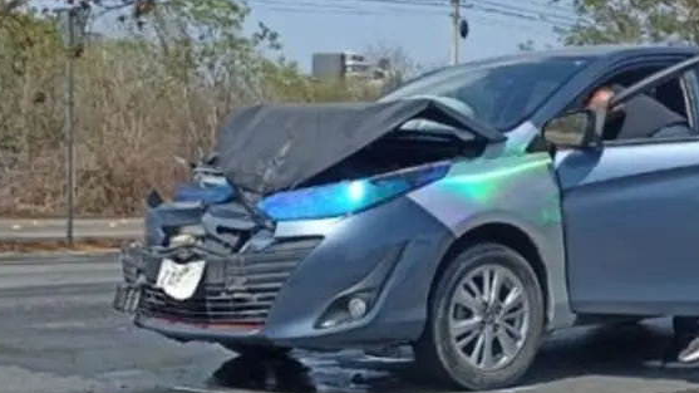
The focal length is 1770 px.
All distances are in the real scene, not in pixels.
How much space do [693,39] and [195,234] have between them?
27841 millimetres

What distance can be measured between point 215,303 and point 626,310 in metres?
1.89

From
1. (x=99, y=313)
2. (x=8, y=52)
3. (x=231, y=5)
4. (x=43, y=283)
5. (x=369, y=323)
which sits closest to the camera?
(x=369, y=323)

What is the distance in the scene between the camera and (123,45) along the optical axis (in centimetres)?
3826

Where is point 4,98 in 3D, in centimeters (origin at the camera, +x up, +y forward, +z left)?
(209, 3780, 738)

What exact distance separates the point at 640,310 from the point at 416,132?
4.34 ft

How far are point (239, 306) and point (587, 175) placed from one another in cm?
170

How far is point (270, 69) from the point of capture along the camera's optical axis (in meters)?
40.0

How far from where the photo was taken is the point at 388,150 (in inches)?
298

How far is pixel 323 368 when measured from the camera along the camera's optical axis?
26.9 ft

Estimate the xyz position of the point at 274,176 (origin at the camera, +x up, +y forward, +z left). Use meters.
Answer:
(0.08, 7.46, 0.32)

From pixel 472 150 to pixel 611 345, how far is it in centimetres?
200

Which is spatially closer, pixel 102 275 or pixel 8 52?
pixel 102 275

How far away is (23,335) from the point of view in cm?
935

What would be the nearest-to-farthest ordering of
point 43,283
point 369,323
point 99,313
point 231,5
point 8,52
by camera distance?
point 369,323, point 99,313, point 43,283, point 8,52, point 231,5

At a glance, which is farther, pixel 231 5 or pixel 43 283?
pixel 231 5

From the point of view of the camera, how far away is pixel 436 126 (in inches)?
301

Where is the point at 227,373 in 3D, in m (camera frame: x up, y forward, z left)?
(-0.80, 8.00, 0.55)

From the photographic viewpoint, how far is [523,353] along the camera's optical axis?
25.3 ft

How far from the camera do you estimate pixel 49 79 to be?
3678cm

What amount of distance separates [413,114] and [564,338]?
241 centimetres

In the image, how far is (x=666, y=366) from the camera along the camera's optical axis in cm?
852

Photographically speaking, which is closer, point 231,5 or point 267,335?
point 267,335
